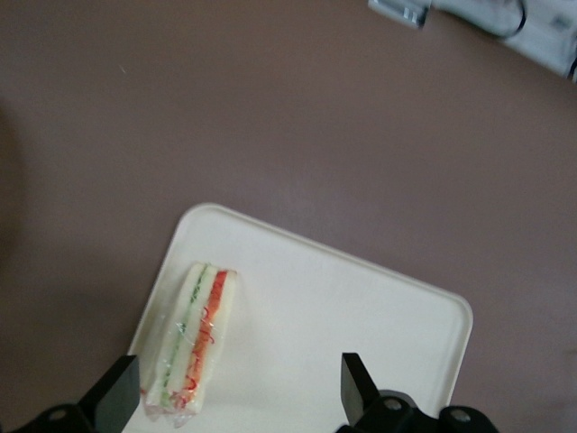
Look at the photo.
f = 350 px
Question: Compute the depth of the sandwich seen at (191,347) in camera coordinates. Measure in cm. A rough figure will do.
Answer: Maybe 30 centimeters.

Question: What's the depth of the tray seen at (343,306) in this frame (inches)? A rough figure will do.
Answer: I'd estimate 16 inches.

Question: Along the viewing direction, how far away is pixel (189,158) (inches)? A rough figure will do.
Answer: That's 15 inches.

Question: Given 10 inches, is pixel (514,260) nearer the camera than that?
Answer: no

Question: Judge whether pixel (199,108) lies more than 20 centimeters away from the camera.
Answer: yes

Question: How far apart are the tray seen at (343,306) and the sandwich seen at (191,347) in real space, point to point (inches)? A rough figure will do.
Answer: About 7 inches.

